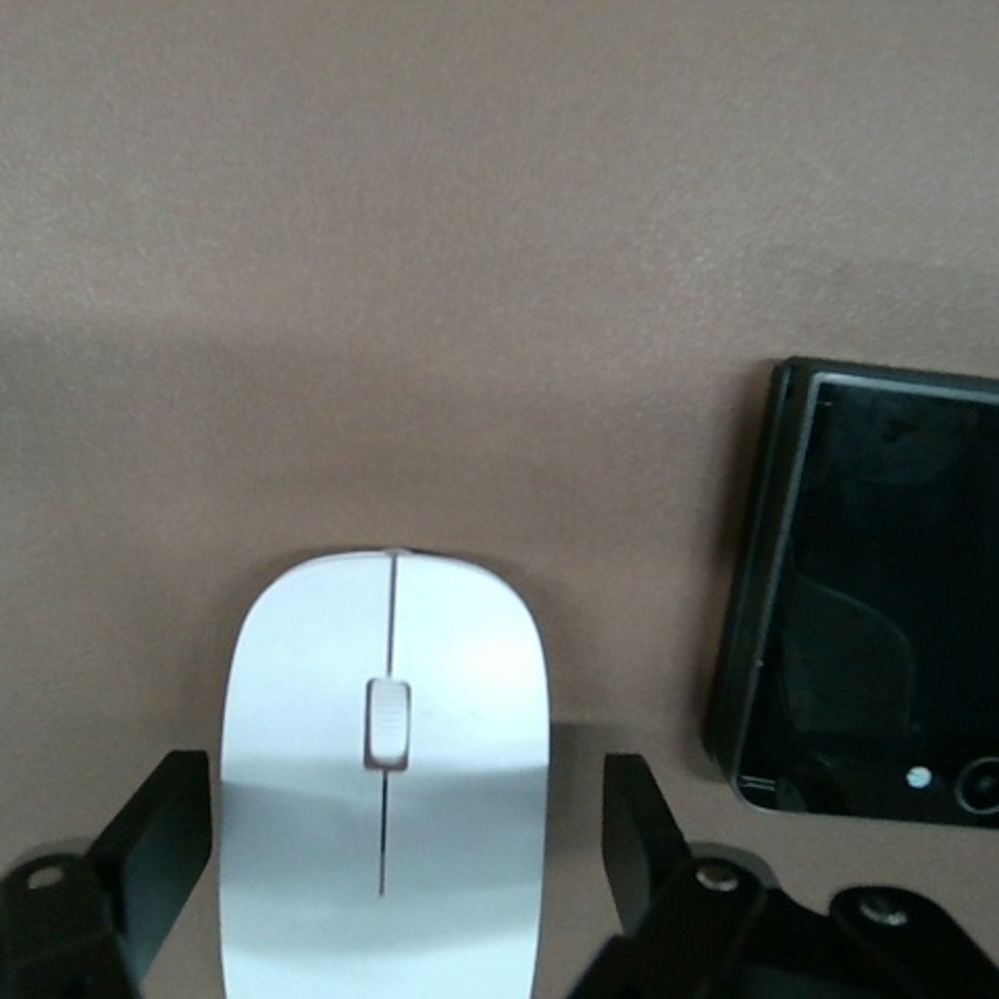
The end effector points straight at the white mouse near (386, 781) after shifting 1 mm to the left and 19 mm up.
